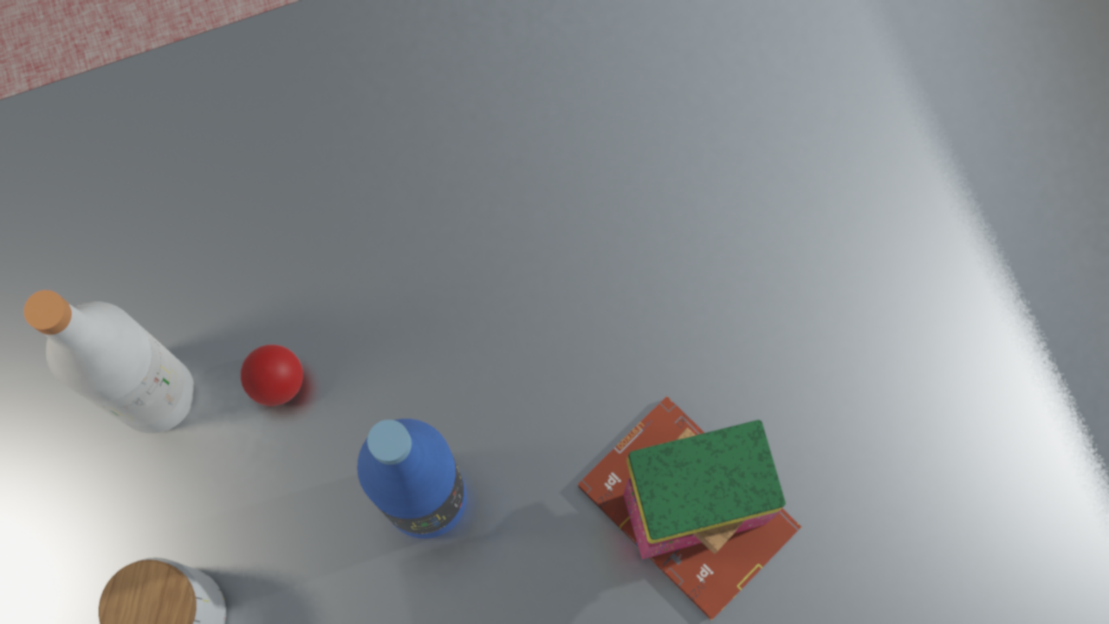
* **distance between the sponge at (705, 481) and point (321, 16):** 2 ft
* **farther target (the sponge at (705, 481), point (321, 16)):** point (321, 16)
* **point (371, 448) depth value:** 3 ft
